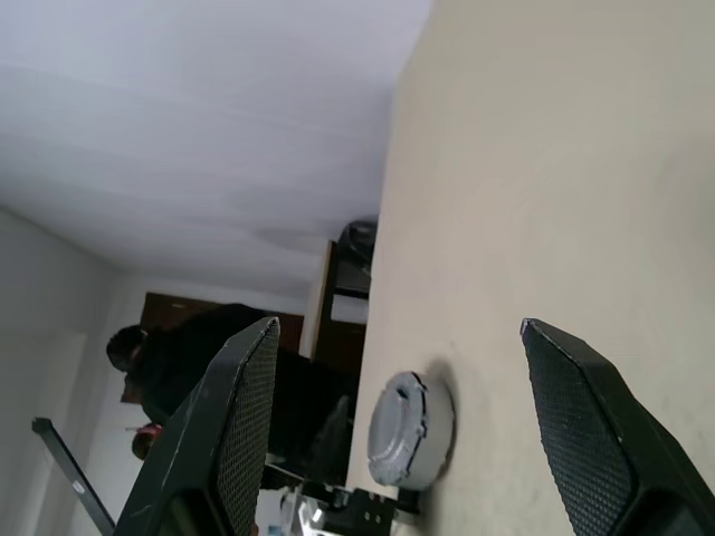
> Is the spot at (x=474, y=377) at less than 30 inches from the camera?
yes
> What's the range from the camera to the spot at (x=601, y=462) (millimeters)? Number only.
71
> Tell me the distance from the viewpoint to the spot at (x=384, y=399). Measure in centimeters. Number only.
37.6
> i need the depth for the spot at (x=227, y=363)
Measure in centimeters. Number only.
8.1
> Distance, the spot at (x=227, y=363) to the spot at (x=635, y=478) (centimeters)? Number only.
6.8
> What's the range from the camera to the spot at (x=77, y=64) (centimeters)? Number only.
84.3
